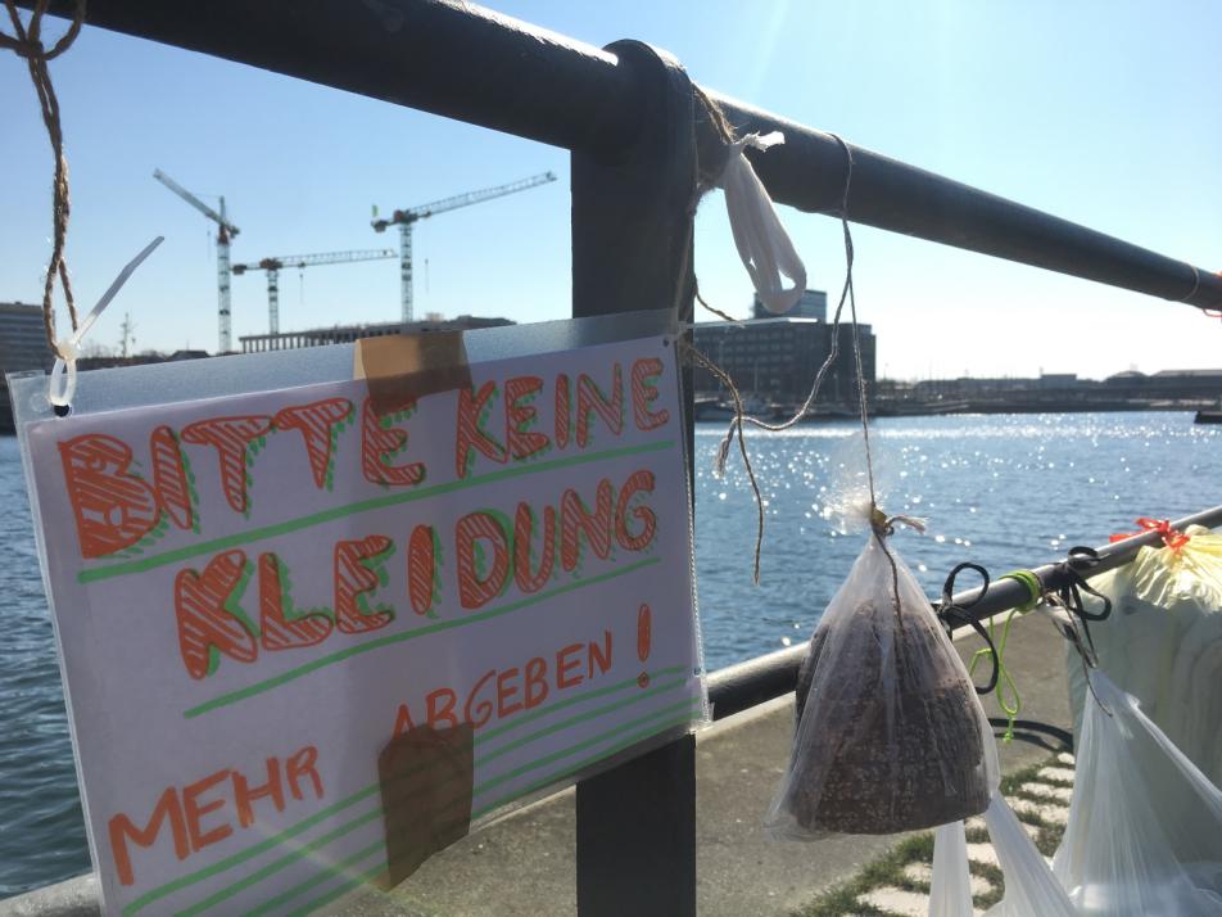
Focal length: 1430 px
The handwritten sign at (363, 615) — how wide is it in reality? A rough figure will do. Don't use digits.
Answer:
Twenty-nine centimetres
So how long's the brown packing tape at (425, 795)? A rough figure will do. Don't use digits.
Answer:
Eight centimetres
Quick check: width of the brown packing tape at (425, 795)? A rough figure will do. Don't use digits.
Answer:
Four centimetres
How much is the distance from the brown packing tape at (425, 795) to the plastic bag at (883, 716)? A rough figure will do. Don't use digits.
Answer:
Twenty-seven centimetres
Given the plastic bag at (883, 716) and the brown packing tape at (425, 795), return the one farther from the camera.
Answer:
The plastic bag
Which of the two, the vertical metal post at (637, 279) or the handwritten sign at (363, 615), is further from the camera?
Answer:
The vertical metal post
